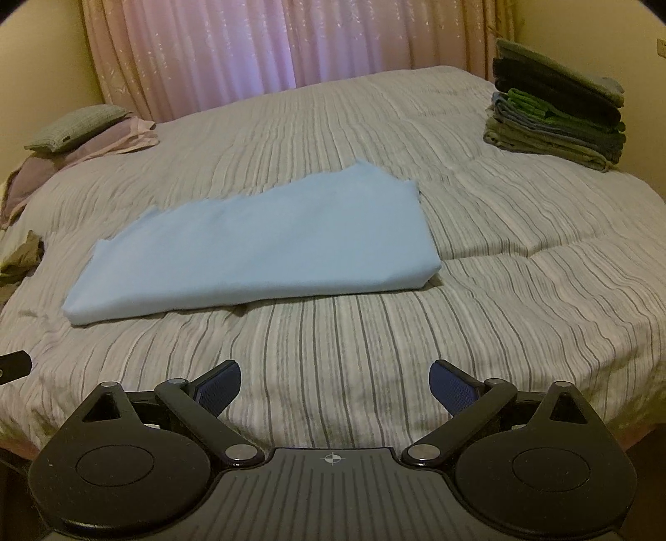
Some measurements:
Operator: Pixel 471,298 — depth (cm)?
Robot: 24 cm
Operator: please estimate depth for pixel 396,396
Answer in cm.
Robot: 19 cm
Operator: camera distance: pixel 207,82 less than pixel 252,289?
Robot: No
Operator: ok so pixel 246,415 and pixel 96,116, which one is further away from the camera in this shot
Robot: Pixel 96,116
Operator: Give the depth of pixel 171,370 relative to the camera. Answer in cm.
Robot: 21 cm
